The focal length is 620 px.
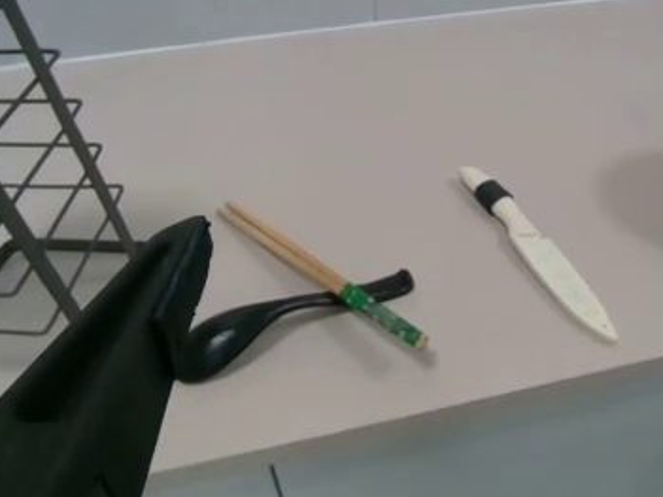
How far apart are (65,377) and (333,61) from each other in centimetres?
69.4

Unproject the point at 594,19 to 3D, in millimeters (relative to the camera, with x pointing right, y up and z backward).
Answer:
(348, 304, -796)

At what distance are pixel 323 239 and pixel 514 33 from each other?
1.519 ft

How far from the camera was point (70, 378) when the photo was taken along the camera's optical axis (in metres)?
0.092

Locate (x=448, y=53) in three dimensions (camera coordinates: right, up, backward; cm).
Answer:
(14.1, 23.2, -73.9)

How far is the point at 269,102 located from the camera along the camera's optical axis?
0.669 meters

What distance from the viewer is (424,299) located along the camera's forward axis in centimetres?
41.4

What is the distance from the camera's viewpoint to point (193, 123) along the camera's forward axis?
648 millimetres

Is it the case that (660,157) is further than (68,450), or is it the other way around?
(660,157)

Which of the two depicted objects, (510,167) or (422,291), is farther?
(510,167)

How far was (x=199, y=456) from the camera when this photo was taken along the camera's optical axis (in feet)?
1.121

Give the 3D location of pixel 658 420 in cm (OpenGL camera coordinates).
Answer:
(24.1, -12.7, -42.6)

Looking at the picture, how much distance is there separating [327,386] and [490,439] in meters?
0.118

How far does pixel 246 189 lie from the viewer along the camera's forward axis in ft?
1.782

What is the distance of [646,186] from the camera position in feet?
1.610

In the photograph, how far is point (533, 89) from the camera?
645 mm

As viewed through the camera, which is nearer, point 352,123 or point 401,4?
point 352,123

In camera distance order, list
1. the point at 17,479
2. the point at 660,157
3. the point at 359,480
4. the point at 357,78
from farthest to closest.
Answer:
the point at 357,78 → the point at 660,157 → the point at 359,480 → the point at 17,479

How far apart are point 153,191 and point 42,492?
50.2 cm

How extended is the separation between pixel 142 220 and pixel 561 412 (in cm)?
35.5

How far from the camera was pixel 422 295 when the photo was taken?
1.371 ft

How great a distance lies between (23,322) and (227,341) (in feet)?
0.509

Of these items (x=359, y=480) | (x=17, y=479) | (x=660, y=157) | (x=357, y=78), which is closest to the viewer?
(x=17, y=479)
